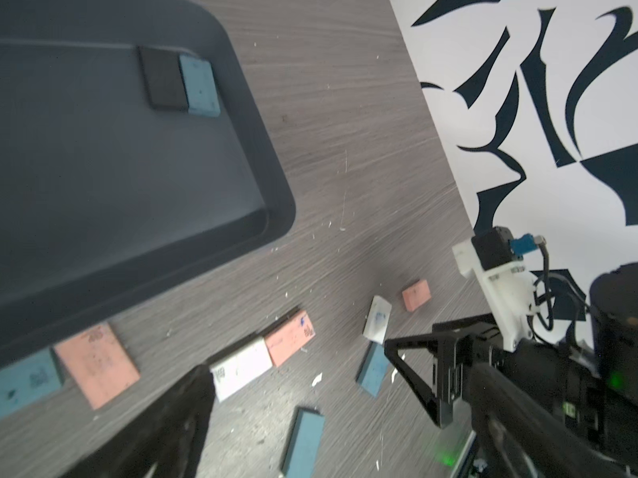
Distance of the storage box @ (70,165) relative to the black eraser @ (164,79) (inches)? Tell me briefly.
3.5 in or so.
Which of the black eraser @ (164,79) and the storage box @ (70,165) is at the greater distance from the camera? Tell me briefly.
The black eraser lies farther out.
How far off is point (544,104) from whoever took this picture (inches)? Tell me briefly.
Estimated at 15.5 in.
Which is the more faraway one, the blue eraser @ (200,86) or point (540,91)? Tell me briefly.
The more distant is point (540,91).
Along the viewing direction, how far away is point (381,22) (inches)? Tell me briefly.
The depth is 17.3 in.
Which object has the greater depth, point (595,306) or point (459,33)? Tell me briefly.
Looks like point (459,33).
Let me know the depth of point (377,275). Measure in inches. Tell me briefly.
13.1 in.
